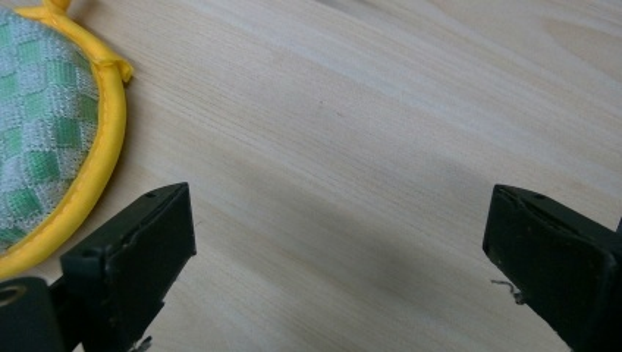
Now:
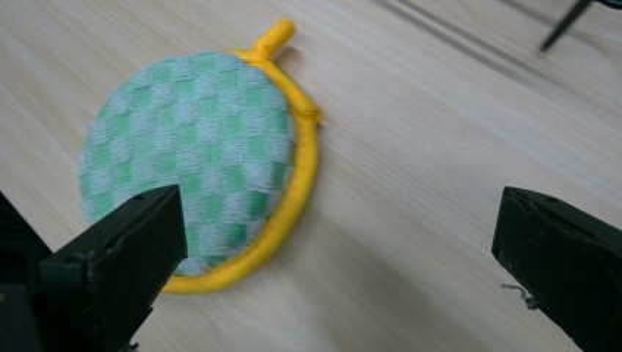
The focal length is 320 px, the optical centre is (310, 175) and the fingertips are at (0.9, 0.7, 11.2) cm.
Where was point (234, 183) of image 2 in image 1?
[11, 147]
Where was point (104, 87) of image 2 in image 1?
out of view
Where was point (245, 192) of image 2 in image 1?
[23, 155]
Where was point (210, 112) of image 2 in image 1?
out of view
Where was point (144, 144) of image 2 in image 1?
out of view
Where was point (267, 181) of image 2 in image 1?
[48, 138]
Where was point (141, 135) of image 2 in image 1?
out of view
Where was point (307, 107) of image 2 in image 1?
[105, 59]
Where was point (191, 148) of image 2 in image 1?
out of view
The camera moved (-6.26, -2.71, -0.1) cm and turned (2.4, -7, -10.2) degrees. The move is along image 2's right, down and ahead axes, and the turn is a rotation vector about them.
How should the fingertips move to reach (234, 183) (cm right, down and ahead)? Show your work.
Match in image 1: (11, 147)
Lens distortion: small
Corrected for the turn = (11, 147) rotated by (-2.4, 7, 10.2) degrees = (85, 118)
Shift in x = 85 - 234 = -149 px
Pixels from centre = 85 - 310 = -225 px
Depth = (focal length * move right - pixels from centre * move ahead) / shift = (320 * (-6.26) - (-225) * (-0.1)) / (-149) = (-2003.2 - 22.5) / (-149) = -2025.7 / (-149) = 13.6 cm
Right of the camera = (x - centre x) * depth / focal length = (234 - 310) * 13.6 / 320 = -3.2 cm
Down from the camera = (y - centre y) * depth / focal length = (183 - 175) * 13.6 / 320 = 0.3 cm
Offset = (right, down, depth) - fingertips = (-3.2, 0.3, 13.6) - (0.9, 0.7, 11.2) = (-4.1, -0.4, 2.4) cm
Between the fingers? no
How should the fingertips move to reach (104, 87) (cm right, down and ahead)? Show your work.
Match in image 1: out of view, so can't triangulate
Depth by eye: about 19.6 cm
Right of the camera = (x - centre x) * depth / focal length = (104 - 310) * 19.6 / 320 = -12.6 cm
Down from the camera = (y - centre y) * depth / focal length = (87 - 175) * 19.6 / 320 = -5.4 cm
Offset = (right, down, depth) - fingertips = (-12.6, -5.4, 19.6) - (0.9, 0.7, 11.2) = (-13.5, -6.1, 8.4) cm
Between the fingers? no
